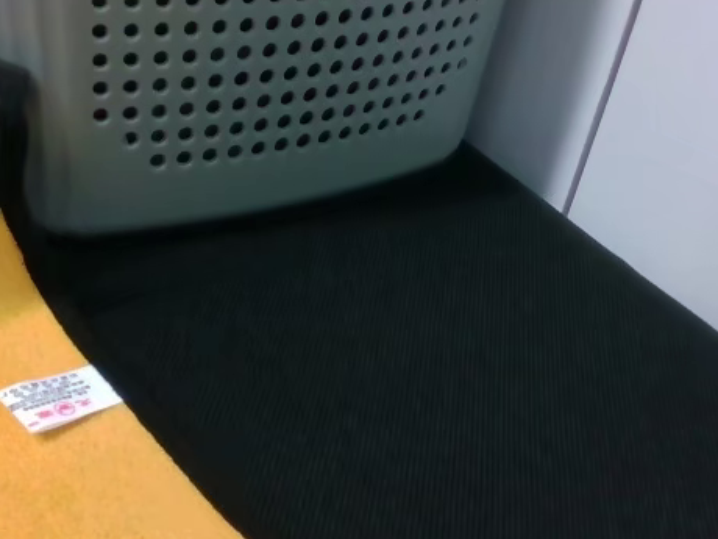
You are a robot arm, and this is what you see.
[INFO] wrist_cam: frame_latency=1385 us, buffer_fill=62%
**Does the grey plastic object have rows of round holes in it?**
Yes, it does

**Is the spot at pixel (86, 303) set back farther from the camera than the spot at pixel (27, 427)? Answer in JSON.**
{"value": true}

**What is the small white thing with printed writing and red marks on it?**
A fabric label

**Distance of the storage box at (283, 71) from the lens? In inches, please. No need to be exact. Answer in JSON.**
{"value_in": 14}

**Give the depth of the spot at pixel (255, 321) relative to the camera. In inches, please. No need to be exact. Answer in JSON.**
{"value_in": 13}

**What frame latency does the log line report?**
1385 us

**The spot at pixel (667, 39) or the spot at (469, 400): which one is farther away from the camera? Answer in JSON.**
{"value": "spot at pixel (667, 39)"}

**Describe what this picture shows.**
A grey plastic basket with round holes sits on a dark ribbed cloth beside a pale panelled surface, with a yellow-orange fabric and its white printed tag at the lower left.

